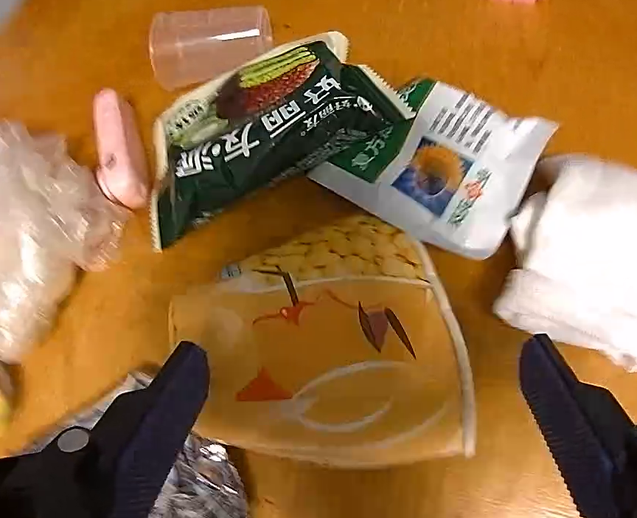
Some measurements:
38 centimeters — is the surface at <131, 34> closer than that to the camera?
Yes
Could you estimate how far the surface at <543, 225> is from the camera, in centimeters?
13.3 centimeters
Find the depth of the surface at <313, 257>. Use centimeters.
14.5 centimeters
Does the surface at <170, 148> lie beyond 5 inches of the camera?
Yes
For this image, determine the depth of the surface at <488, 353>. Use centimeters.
14.7 centimeters
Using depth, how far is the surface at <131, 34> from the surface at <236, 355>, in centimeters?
23.5 centimeters
